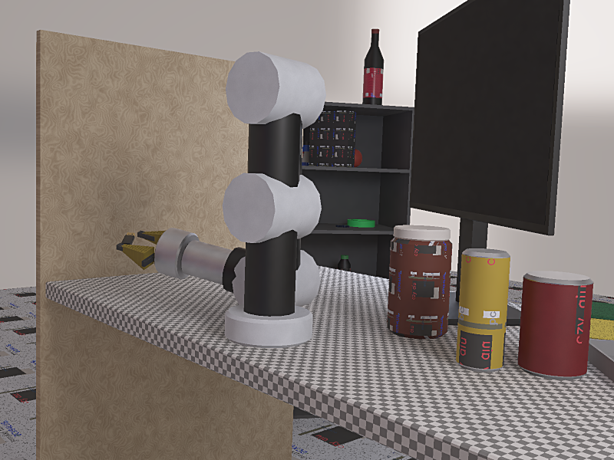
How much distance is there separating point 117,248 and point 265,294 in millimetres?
293

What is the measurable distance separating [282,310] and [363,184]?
1.984m

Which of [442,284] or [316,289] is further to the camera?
[316,289]

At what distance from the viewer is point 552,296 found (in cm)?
72.5

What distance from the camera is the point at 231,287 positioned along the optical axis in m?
0.955

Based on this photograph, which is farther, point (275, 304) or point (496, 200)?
point (496, 200)

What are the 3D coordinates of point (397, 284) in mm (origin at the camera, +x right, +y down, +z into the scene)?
(120, 72, 897)

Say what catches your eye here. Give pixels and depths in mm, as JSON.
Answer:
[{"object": "monitor", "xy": [490, 119], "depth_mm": 973}, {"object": "can", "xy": [483, 310], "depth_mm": 742}, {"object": "jar", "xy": [419, 281], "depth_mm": 880}]

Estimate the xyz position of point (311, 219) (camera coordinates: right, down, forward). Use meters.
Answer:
(0.006, -0.013, 0.860)

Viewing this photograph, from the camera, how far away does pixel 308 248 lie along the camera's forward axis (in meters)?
2.756

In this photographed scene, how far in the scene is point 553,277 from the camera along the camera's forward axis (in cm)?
73.5

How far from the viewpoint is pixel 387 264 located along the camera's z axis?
269.9cm

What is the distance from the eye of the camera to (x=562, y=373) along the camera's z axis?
729 millimetres

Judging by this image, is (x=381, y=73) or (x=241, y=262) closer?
(x=241, y=262)

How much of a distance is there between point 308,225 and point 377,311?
10.40 inches

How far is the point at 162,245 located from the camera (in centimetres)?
97.7

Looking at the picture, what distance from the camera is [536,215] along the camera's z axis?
2.732 feet

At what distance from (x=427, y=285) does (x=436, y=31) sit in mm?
551
